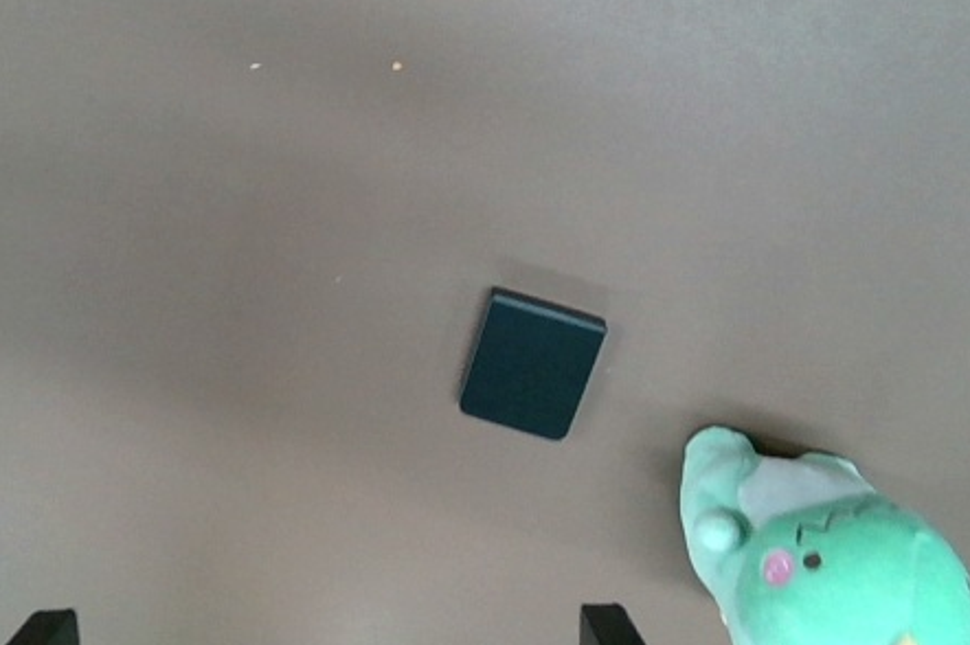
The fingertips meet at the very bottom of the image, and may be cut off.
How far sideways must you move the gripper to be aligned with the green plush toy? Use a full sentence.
Centering the tool tip on the green plush toy calls for a sideways translation of 21.4 cm to the right.
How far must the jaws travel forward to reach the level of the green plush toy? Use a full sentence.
Looking down the gripper's axis, the fingertips are behind the green plush toy by 19.3 cm.
